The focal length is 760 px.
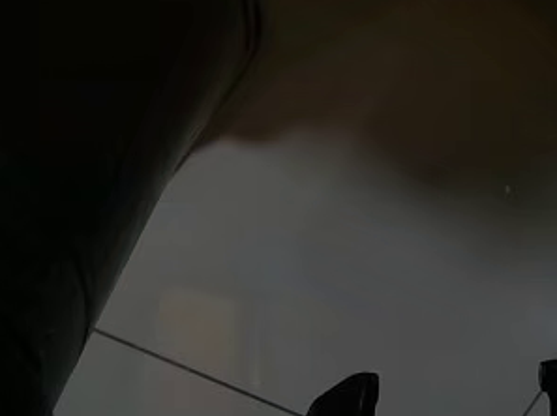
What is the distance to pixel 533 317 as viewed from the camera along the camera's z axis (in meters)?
0.706

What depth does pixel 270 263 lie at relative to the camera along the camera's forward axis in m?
0.679

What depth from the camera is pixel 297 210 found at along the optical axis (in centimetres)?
66.4

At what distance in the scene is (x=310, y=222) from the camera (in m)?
0.667

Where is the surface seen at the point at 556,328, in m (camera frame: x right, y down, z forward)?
(0.271, 0.117, 0.710)

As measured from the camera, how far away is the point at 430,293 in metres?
0.694

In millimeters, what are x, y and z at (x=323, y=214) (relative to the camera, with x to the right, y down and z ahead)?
(40, 5, 665)

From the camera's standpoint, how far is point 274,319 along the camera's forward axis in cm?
69.7

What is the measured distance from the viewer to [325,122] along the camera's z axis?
637 mm

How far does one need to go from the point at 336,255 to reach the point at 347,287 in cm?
3.3

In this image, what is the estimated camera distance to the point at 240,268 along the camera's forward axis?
681 millimetres

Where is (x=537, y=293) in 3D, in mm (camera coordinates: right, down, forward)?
(246, 80, 696)

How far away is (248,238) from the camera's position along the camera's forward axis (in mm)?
671

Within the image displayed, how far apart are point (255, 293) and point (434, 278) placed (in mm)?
163
